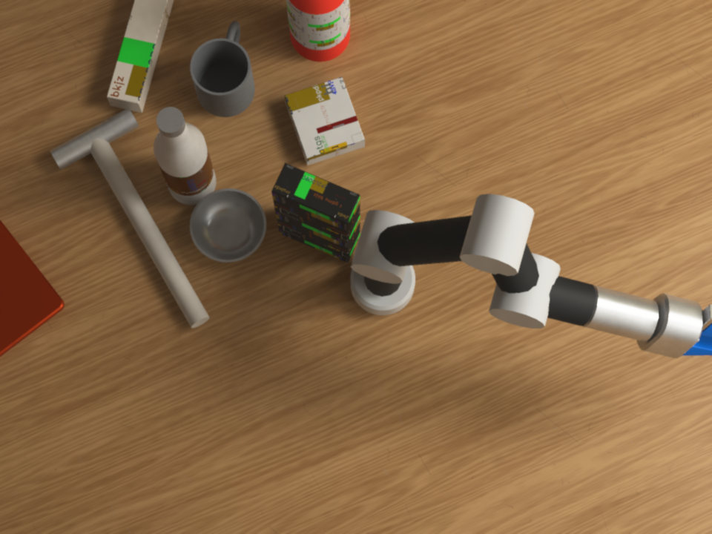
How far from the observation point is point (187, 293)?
1.898m

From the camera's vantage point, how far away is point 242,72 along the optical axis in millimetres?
1988

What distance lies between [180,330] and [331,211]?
0.906ft

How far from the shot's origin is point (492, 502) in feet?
6.109

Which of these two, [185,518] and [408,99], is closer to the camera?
[185,518]

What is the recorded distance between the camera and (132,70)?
195.7 centimetres

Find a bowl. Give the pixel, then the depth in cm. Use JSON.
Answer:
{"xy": [228, 225], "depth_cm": 194.0}

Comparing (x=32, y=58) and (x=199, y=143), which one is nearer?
(x=199, y=143)

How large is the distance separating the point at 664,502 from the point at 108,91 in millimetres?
833

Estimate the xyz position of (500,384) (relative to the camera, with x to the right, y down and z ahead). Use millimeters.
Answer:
(173, 141, 1896)

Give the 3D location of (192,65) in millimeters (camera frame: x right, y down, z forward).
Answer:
(-197, -243, 1910)

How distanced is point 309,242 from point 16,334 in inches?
14.49

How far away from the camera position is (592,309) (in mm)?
1635

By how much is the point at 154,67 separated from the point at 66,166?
169 millimetres

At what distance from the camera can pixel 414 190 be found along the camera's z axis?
76.95 inches

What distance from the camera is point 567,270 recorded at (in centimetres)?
192.9

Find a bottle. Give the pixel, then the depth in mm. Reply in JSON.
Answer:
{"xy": [183, 158], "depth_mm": 1798}

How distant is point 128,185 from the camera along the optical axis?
1933mm
